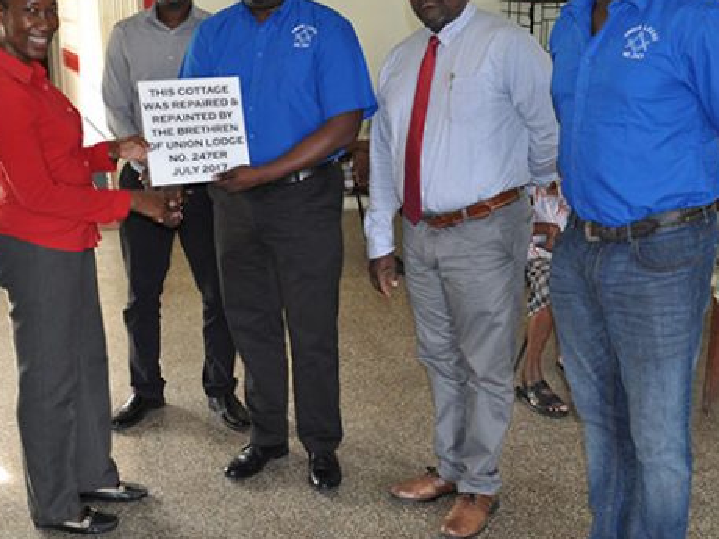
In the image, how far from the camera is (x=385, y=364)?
442cm

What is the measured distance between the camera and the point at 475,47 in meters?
2.72

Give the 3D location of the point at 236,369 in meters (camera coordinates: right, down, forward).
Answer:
(-0.53, 0.43, 4.32)

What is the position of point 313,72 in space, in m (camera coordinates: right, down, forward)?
(-0.14, -0.58, 2.96)

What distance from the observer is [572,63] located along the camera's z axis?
2.26 m

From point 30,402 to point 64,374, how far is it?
0.40ft

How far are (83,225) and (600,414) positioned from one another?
4.77 feet

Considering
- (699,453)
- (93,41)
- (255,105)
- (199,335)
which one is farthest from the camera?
(93,41)

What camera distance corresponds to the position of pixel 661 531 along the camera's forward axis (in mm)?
2314

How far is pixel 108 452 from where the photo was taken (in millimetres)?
3092

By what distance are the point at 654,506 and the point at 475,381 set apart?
29.3 inches

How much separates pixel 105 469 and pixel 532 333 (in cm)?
178

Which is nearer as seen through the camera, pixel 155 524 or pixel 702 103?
pixel 702 103

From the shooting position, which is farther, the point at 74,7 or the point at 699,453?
the point at 74,7

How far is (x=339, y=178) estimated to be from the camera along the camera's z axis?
122 inches

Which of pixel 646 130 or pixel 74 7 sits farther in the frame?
pixel 74 7

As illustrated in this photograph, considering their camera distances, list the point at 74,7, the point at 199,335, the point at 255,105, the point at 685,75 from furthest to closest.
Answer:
the point at 74,7 → the point at 199,335 → the point at 255,105 → the point at 685,75

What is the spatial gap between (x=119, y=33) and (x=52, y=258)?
1.33m

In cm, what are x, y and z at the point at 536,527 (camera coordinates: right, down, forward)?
(53, 77, 304)

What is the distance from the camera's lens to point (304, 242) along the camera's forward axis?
10.0 ft

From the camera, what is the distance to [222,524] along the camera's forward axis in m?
3.03

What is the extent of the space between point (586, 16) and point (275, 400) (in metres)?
1.66

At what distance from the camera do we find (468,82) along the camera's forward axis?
2.70m
